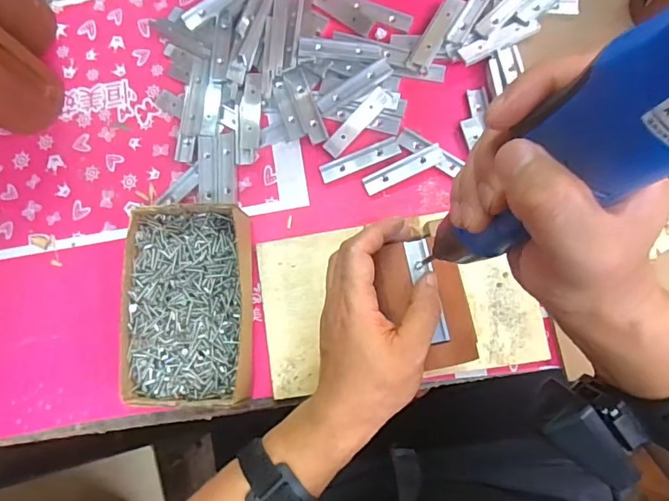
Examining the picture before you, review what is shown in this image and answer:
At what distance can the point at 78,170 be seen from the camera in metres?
0.499

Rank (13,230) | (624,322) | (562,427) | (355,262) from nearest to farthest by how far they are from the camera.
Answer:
(624,322) → (562,427) → (355,262) → (13,230)

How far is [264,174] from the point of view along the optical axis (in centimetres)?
48.5

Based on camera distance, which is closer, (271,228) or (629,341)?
(629,341)

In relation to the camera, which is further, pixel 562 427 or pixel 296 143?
pixel 296 143

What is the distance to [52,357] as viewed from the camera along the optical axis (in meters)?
0.470

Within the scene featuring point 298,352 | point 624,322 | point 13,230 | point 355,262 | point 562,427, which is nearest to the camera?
point 624,322

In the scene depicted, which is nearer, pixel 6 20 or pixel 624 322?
pixel 624 322

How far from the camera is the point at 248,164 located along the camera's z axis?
0.484m

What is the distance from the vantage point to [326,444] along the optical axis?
0.339 m

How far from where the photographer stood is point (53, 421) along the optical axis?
456 millimetres

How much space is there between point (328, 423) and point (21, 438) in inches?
12.45

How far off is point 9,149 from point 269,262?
30.9 centimetres

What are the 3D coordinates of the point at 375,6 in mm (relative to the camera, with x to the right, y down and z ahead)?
(41, -248, 502)

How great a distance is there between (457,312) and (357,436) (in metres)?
0.120

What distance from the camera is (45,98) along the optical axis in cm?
48.9

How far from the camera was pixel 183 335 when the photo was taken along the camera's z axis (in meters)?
0.424

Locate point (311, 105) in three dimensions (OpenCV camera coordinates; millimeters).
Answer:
(-23, -143, 486)

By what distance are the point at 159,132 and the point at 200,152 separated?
56 millimetres

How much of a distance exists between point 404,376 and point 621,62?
0.240m

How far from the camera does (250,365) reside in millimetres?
450

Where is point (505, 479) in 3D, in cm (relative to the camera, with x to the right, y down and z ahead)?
(16.7, 22.3, 48.1)

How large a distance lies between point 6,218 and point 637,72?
0.549 m
